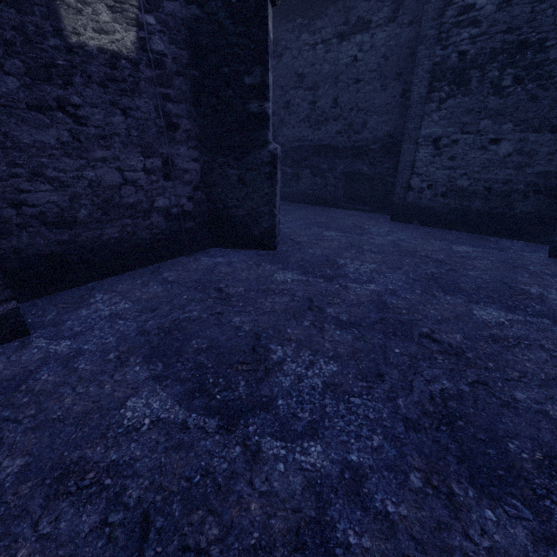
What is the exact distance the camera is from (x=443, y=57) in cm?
728

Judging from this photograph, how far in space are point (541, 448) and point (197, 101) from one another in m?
7.15

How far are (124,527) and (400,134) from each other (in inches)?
431

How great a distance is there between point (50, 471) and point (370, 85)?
11.6 metres

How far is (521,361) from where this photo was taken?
3.23m

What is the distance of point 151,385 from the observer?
2920 mm

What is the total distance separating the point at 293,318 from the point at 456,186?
23.0ft

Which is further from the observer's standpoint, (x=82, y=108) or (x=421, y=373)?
(x=82, y=108)

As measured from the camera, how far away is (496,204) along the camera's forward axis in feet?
24.6

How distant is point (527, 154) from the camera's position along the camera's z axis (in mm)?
6809

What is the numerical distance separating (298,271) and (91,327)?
3599 millimetres

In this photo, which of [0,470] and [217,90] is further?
[217,90]

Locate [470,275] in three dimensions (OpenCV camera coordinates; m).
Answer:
(3.74, -0.06, 5.43)

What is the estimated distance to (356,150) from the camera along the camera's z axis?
10.3 metres

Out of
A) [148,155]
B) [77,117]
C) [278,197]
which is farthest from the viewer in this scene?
[278,197]

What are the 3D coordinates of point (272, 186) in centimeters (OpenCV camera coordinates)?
(-13, -204, 618)

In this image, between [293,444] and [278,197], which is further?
[278,197]

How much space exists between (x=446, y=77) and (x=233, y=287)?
7.96 meters

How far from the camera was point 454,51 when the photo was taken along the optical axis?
280 inches

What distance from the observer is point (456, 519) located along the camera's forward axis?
1.86m

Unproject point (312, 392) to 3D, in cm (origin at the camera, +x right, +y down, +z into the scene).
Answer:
(34, 116, 283)

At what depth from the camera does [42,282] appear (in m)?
4.64

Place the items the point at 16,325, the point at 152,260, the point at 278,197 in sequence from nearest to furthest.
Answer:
the point at 16,325
the point at 152,260
the point at 278,197
